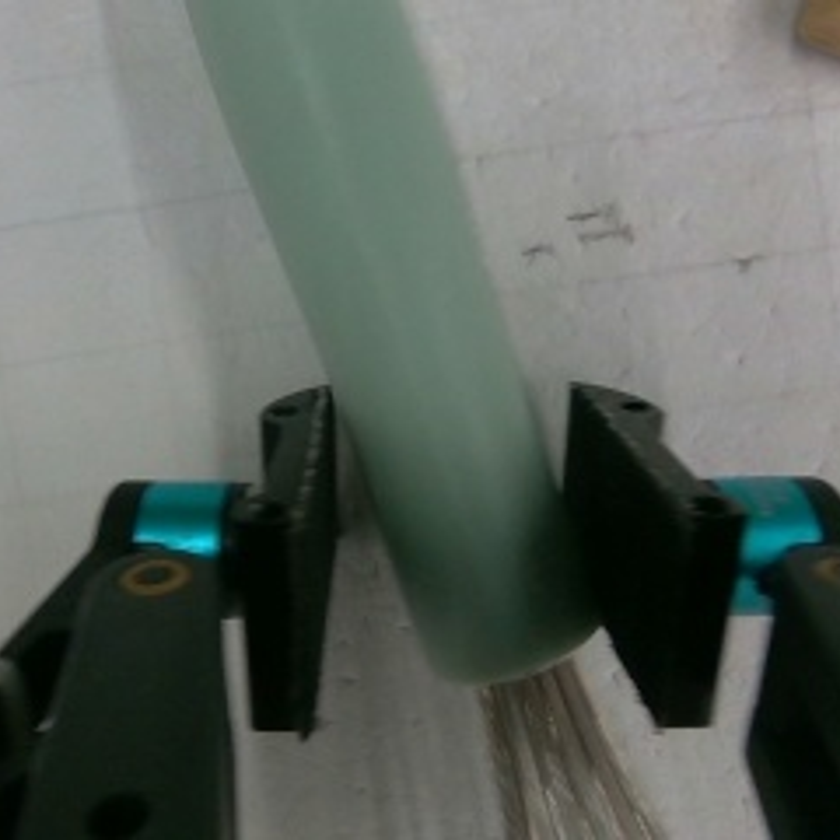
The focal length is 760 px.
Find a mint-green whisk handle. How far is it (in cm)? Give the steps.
Location: (404, 316)
Endpoints: (319, 352), (493, 288)
Size in the image = √((493 - 319)² + (352 - 288)²) = 185 px
Real size ≈ 2.1 cm
Depth = focal length × real size / size in the image = 760 × 2.1 / 185 = 8.6 cm
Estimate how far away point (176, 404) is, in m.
0.110
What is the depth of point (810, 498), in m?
0.072
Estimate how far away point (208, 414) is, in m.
0.110
